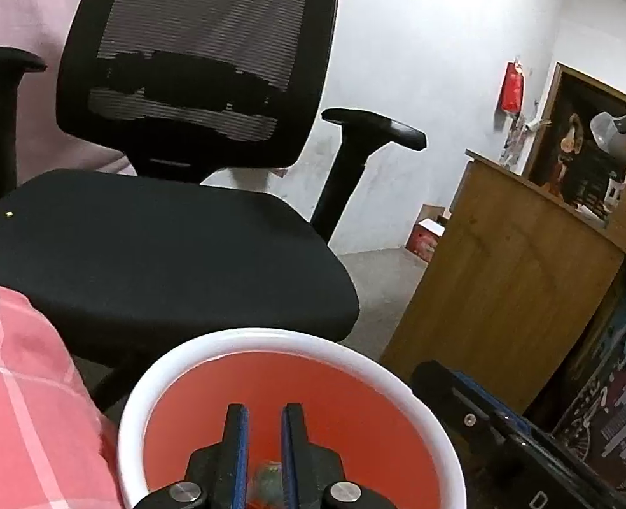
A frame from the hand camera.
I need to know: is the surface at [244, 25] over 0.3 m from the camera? Yes
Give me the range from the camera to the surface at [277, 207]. 0.65 m
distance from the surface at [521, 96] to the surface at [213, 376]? 2.98 m
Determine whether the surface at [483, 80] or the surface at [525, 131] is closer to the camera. The surface at [483, 80]
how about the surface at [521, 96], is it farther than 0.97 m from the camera Yes
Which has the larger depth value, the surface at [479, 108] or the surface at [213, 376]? The surface at [479, 108]
